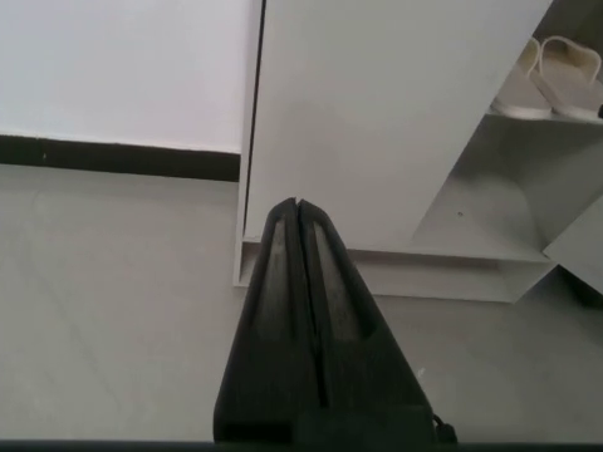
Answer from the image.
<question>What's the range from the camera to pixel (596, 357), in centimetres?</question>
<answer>The camera is 77.2 cm from pixel (596, 357).</answer>
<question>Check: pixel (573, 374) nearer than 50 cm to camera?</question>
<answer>nope</answer>
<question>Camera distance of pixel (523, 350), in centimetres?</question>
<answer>It's about 75.2 cm away.</answer>
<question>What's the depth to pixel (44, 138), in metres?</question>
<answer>Pixel (44, 138) sits about 0.742 m away.</answer>
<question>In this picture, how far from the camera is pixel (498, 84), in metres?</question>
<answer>The depth is 0.444 m.</answer>
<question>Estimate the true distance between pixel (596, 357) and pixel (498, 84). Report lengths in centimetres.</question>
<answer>Looks like 59.7 cm.</answer>
